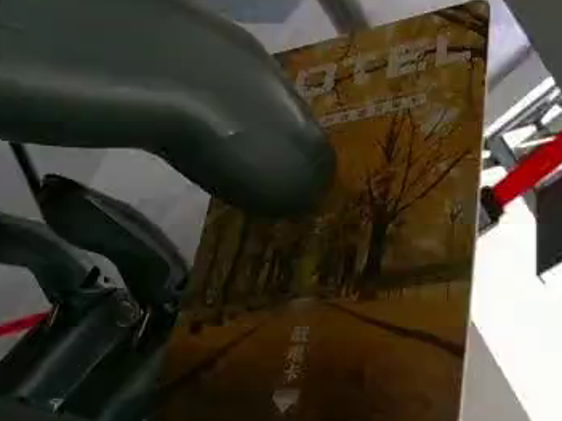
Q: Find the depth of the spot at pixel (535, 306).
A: About 3.16 metres.
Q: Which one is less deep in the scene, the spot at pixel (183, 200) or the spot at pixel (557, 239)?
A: The spot at pixel (557, 239) is closer to the camera.
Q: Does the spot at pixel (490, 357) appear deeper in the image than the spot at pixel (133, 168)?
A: Yes.
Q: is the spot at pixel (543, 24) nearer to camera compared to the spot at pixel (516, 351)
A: Yes.
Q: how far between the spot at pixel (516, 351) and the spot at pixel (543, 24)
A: Around 2.19 metres.
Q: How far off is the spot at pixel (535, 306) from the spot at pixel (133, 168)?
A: ~1.94 metres
